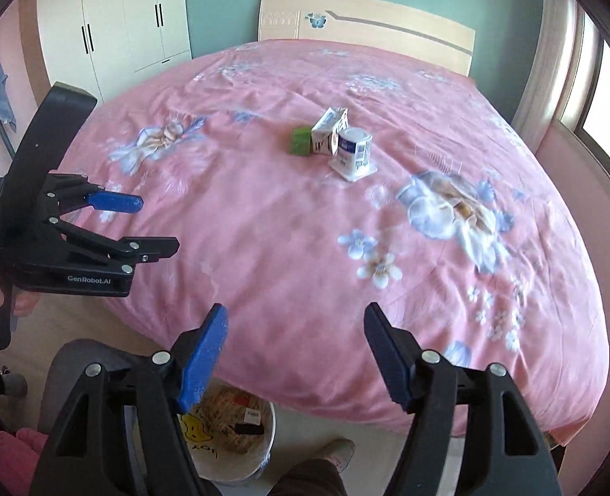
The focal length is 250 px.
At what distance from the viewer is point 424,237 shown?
0.30m

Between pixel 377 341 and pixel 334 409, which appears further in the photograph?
pixel 334 409

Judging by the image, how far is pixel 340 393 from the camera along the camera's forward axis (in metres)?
0.23

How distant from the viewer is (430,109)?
25.18 inches

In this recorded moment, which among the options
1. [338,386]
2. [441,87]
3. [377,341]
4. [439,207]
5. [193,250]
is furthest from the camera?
[441,87]

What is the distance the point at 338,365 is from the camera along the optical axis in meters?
0.23

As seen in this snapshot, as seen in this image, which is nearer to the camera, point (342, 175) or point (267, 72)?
point (342, 175)

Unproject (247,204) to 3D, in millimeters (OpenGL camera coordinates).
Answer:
(-77, 58, -323)

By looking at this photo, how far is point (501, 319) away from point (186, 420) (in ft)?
2.13

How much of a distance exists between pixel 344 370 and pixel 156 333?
0.25m

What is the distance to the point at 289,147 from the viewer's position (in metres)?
0.43

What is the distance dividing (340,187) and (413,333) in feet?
0.73

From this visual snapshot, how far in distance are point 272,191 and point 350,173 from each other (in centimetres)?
12.3

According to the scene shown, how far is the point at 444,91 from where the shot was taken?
874 mm

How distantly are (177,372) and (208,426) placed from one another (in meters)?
0.66

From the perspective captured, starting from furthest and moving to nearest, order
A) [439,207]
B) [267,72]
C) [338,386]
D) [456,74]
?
[456,74] → [267,72] → [439,207] → [338,386]

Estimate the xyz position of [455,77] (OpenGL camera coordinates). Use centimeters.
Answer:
(108.8, 119.8, -122.1)

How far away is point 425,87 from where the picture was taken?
843 millimetres

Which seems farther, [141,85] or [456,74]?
[456,74]

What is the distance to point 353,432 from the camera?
0.57 m

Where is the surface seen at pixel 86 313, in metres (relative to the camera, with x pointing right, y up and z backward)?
(-0.904, -0.279, -0.717)

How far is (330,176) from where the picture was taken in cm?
37.3

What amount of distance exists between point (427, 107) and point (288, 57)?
2.692 feet
